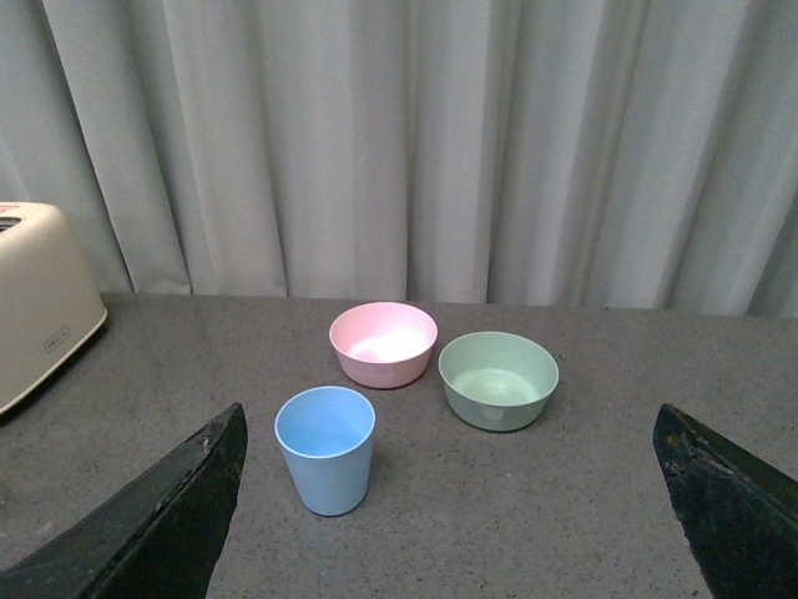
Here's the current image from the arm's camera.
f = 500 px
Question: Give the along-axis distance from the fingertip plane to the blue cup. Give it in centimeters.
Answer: approx. 24 centimetres

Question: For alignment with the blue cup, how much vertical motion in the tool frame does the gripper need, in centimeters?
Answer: 23 centimetres down

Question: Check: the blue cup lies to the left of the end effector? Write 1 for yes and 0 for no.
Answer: 1

